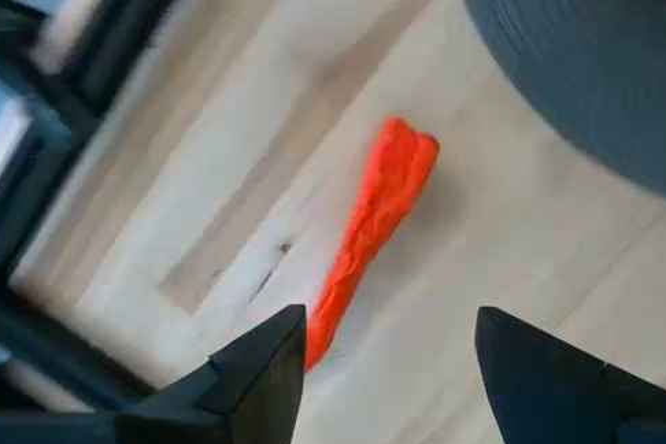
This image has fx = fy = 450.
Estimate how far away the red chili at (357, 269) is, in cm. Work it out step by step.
Physical size ≈ 12.4 cm
Edge pixels: (322, 358), (414, 128)
Apparent size = √((414 − 322)² + (358 − 128)²) = 248 px
Distance = focal length × physical size ÷ apparent size = 450 × 12.4 ÷ 248 = 22.5 cm
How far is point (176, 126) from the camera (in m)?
0.22
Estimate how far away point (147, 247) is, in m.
0.24
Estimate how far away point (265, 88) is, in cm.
21.7
